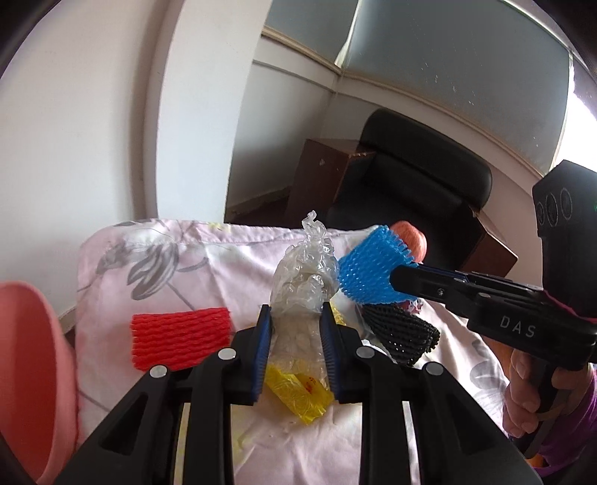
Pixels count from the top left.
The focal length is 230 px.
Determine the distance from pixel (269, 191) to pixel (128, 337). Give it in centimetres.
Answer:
about 139.7 centimetres
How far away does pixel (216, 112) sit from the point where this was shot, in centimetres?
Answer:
about 52.8 centimetres
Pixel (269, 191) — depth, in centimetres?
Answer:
about 147.1 centimetres
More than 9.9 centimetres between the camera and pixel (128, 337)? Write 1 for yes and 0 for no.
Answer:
1
